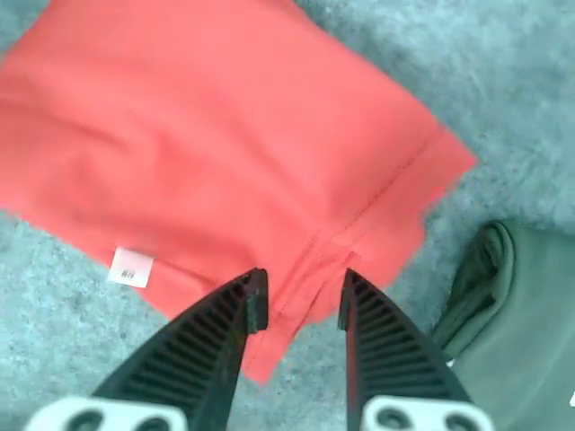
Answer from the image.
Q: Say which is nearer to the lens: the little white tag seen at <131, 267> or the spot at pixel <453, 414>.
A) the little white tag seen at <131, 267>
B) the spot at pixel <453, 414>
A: B
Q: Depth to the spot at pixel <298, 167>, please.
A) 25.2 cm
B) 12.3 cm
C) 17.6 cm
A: C
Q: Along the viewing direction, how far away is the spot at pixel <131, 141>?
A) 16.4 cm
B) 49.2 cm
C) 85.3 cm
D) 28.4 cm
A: A
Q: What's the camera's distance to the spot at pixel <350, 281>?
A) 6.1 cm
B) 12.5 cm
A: B
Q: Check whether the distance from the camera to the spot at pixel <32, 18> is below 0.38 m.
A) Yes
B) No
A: A
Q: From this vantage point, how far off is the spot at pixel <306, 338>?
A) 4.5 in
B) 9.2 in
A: B
